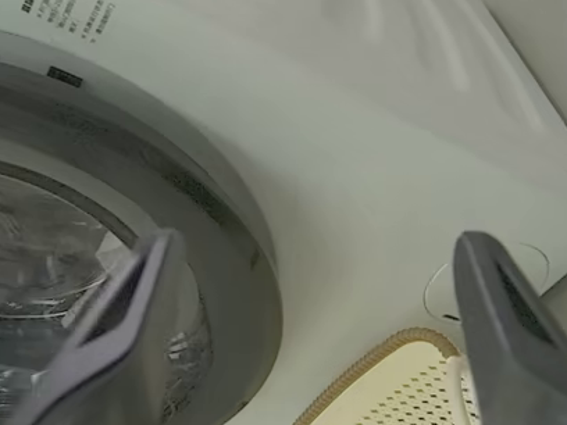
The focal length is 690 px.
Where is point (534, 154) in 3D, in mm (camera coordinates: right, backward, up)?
(187, -513, 44)

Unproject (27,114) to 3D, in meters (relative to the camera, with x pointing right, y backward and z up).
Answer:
(-0.141, -0.370, 0.054)

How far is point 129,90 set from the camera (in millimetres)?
409

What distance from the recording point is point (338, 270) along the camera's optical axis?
55.3cm

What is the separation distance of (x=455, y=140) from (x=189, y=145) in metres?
0.182

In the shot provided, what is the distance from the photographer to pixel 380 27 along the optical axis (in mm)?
523

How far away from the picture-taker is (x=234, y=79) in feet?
1.365

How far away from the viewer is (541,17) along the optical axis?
733 millimetres

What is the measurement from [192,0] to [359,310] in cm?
31.3

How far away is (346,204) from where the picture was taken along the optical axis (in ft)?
1.643

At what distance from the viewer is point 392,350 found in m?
0.599

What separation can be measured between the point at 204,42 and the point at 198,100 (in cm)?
4.3

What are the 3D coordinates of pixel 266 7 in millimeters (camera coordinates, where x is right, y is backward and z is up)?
(-13, -432, 133)

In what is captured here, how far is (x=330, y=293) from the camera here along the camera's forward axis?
0.573 meters

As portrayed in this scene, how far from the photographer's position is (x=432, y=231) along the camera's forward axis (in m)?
0.532

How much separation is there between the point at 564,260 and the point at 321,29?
29.0cm
